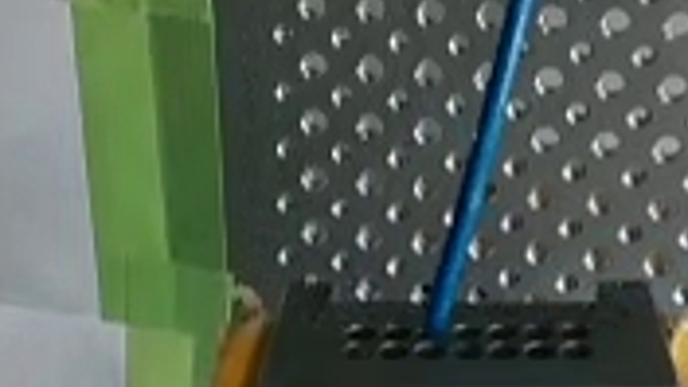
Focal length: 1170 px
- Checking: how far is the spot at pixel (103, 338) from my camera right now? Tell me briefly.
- From the lens, the spot at pixel (103, 338) is about 17.8 in away.
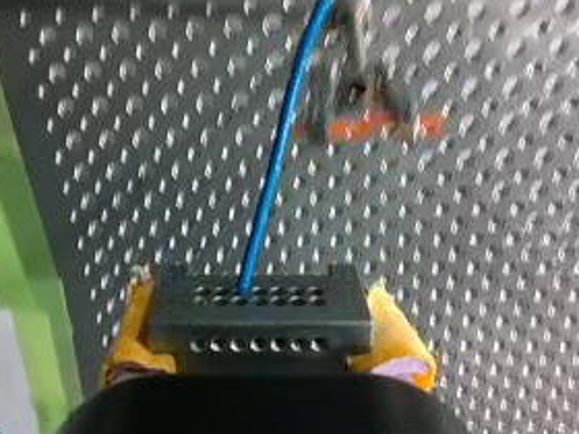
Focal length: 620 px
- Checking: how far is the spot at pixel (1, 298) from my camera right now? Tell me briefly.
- From the lens, the spot at pixel (1, 298) is about 16.2 in away.
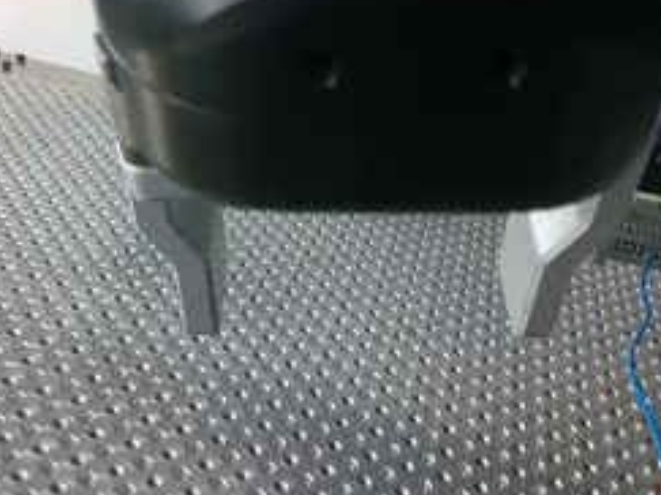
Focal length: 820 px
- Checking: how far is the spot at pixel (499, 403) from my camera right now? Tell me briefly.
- From the lens, the spot at pixel (499, 403) is about 19.9 in away.
